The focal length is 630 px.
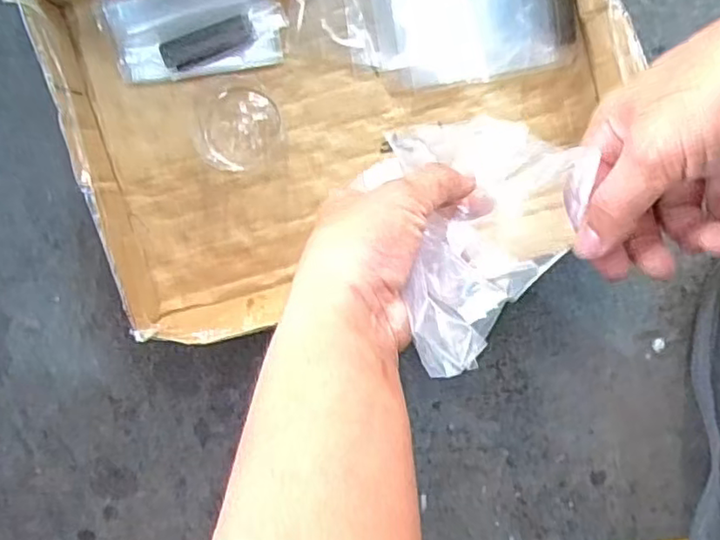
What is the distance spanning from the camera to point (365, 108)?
1.432ft

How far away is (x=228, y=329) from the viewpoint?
1.334 feet

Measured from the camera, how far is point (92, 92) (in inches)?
16.90

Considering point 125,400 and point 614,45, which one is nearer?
point 614,45

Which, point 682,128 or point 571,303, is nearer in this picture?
point 682,128

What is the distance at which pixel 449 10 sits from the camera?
412 millimetres

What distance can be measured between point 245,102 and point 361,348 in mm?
231

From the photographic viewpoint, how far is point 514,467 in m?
0.487

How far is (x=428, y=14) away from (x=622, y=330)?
0.266 metres

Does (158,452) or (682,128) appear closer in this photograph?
(682,128)

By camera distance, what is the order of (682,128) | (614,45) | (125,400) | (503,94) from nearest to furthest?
(682,128), (614,45), (503,94), (125,400)

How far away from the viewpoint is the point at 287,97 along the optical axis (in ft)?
1.425

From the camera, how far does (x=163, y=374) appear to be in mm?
476

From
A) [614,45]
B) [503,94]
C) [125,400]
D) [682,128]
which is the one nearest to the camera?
[682,128]

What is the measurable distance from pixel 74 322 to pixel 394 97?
287 millimetres

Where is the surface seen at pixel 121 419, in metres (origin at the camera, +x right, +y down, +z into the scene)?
(-0.183, 0.115, 0.483)

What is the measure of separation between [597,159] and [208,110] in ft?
0.848

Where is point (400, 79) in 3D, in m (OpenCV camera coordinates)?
(0.028, -0.131, 0.433)

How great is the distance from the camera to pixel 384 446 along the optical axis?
256mm

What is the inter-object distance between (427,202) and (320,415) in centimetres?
12.6

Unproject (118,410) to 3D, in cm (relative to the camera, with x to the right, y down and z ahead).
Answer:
(-18.4, 10.7, 48.1)

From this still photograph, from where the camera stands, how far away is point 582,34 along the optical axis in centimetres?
42.6

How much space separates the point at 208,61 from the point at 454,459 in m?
0.342
